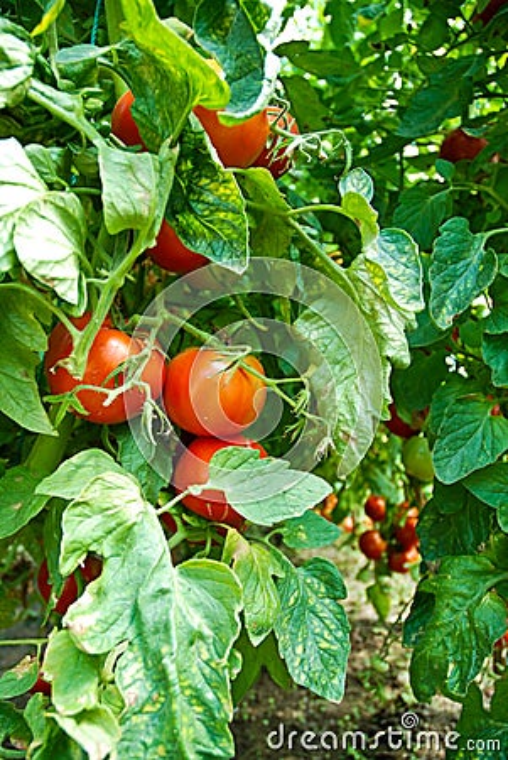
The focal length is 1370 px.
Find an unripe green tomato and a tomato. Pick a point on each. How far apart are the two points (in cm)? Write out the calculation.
Unripe green tomato: pixel (417, 458), depth ≈ 160.1 cm
Tomato: pixel (102, 372), depth ≈ 80.1 cm
Gap in the image plane ≈ 29.6 cm
Depth gap = 160.1 − 80.1 = 80.0 cm
Distance = √(gap in the image plane² + depth gap²) = √(29.6² + 80.0²) = 85.3 cm
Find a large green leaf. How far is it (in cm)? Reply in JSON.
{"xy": [314, 627], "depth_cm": 86.3}
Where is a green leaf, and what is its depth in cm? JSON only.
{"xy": [208, 205], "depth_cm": 77.1}
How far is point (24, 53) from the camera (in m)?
0.72
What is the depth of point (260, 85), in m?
0.72
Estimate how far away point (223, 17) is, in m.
0.73
